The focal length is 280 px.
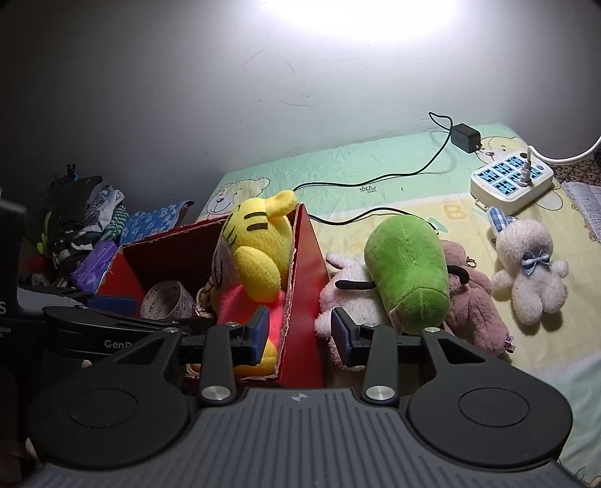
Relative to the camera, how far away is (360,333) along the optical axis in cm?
9.9

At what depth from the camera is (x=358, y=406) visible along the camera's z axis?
52mm

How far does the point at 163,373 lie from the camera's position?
6.0 cm

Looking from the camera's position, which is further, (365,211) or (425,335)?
(365,211)

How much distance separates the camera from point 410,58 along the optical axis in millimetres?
477

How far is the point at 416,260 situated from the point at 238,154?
0.60 metres

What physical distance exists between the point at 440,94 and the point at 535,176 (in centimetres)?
30.5

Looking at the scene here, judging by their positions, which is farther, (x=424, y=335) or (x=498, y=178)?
(x=498, y=178)

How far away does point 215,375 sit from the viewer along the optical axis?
63mm

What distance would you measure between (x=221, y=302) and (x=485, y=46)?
0.72 metres

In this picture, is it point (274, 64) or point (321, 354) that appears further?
point (274, 64)

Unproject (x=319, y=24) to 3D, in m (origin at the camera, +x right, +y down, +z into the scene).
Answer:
(0.038, -0.458, 0.455)

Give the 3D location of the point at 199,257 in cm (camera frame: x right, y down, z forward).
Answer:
(-13.8, 1.9, 36.3)

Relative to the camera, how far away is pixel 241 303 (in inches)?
8.76

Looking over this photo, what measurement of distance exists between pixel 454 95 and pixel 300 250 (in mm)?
565

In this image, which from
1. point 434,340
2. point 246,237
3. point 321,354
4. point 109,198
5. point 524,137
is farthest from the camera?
point 109,198

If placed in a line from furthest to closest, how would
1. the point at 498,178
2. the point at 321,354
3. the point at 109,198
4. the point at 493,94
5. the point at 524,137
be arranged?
the point at 109,198 > the point at 524,137 > the point at 493,94 > the point at 498,178 > the point at 321,354

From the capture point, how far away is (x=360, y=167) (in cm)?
56.1

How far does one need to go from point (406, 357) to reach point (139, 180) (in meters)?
0.94

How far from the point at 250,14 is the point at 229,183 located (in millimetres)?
424

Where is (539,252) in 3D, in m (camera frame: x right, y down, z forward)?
(0.272, 0.011, 0.232)

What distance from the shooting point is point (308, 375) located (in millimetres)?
221

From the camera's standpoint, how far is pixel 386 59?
0.49 m
